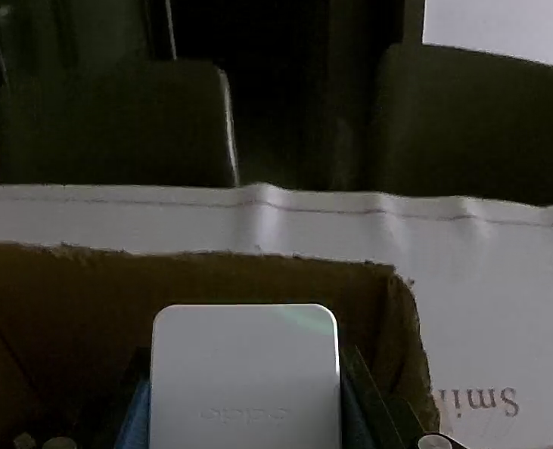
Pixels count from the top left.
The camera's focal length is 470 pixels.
In this image, which is closer: the surface at (41, 229) or the surface at (80, 181)?
=> Should be the surface at (41, 229).
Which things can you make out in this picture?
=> A white rounded block, a torn-edged brown cardboard piece, white printed material, dark panels, gripper parts
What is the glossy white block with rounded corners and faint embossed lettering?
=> Probably a charger
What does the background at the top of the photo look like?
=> Dark, dim panels with a pale patch at the right
How far is the white plug charger at (246, 414) from me, looking through this camera?
=> Estimated at 9.5 cm.
